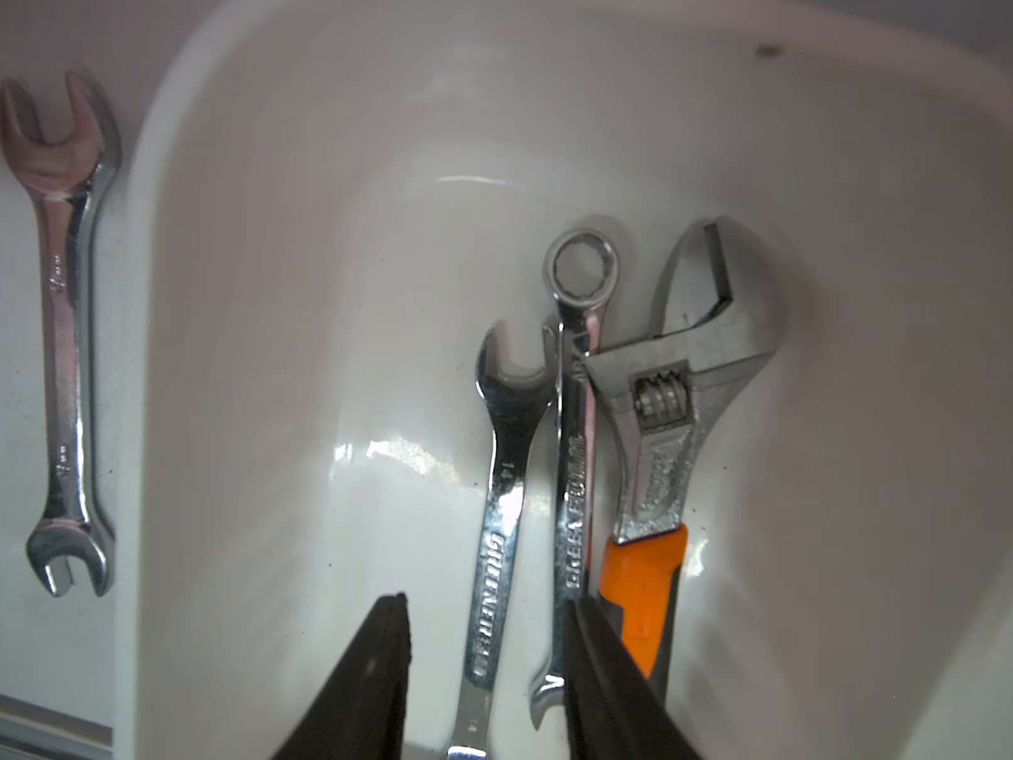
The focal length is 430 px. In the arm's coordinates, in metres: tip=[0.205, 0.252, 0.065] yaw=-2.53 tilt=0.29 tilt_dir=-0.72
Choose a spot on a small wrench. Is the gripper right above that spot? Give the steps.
Small wrench: pixel (580, 307)
Spot straight below the gripper: (513, 500)
Error right in the picture ≈ 0.020 m
Error up in the picture ≈ 0.064 m
Picture right, in the arm's axes = (cos(yaw), sin(yaw)) = (cos(-2.53), sin(-2.53)) = (-0.819, -0.574)
Picture up, in the arm's axes = (-sin(yaw), cos(yaw)) = (0.574, -0.819)
Move = error right × picture right + error up × picture up = 0.020 × (-0.819, -0.574) + 0.064 × (0.574, -0.819) = (0.020, -0.064) m
Target = tip + move = (0.205, 0.252) + (0.020, -0.064) = (0.225, 0.188) m
Distance to move = √(0.020² + (-0.064)²) = 0.067 m
Lined up (within 0.02 m)? 0.067 ≥ 0.02, so no
